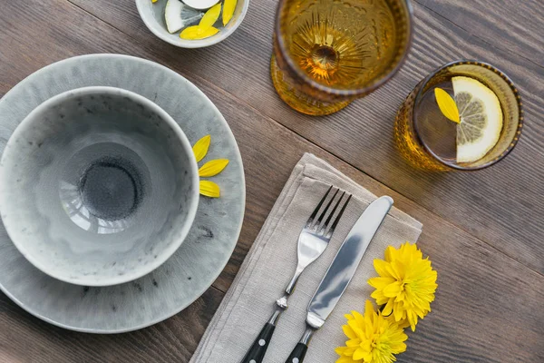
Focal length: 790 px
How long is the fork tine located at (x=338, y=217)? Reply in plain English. The maximum extent of the fork tine located at (x=338, y=217) is roughly 3.9 centimetres.
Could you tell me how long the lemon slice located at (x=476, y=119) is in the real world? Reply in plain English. Measured end to end, the lemon slice located at (x=476, y=119) is approximately 6.6 centimetres.
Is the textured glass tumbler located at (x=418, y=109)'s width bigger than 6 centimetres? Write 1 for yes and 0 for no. 1
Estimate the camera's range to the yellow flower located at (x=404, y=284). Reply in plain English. From the viewpoint of this photo, the yellow flower located at (x=404, y=284) is 63.7 centimetres away.
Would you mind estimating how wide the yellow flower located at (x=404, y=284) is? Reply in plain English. The real-world width of the yellow flower located at (x=404, y=284) is close to 6.9 centimetres.
